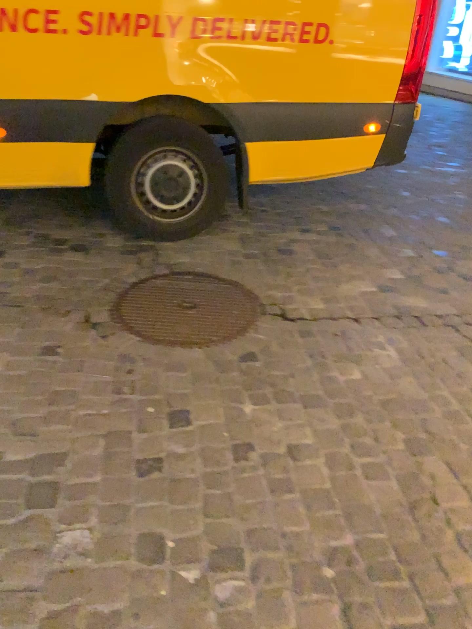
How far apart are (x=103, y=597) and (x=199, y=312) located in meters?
1.44

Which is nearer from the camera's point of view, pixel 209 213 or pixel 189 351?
pixel 189 351

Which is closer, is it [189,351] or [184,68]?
[189,351]

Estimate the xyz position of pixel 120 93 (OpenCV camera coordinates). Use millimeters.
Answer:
(-577, -1081, 2629)

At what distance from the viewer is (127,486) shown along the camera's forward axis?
1549 mm

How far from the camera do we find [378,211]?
12.5ft

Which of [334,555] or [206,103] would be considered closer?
[334,555]

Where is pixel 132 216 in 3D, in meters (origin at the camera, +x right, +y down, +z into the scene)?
(-0.63, -0.56, 3.21)

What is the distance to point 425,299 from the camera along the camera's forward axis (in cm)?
273

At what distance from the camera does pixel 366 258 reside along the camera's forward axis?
3123mm

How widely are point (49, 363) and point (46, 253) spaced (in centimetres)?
105

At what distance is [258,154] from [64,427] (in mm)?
2014

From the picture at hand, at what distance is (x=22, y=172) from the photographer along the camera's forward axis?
274 centimetres

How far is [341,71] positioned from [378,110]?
358 millimetres

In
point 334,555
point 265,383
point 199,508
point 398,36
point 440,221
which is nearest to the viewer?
point 334,555

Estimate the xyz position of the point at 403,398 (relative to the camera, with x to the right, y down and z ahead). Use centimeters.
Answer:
(64, 35, 199)

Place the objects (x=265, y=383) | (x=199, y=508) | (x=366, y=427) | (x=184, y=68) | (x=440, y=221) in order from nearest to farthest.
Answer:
(x=199, y=508) < (x=366, y=427) < (x=265, y=383) < (x=184, y=68) < (x=440, y=221)

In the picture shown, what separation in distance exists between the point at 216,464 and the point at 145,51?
2015 millimetres

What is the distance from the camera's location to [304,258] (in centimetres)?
308

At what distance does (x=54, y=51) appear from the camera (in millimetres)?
2469

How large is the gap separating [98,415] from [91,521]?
44cm

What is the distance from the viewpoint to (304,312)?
2.56 m

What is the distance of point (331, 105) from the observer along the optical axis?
9.78ft
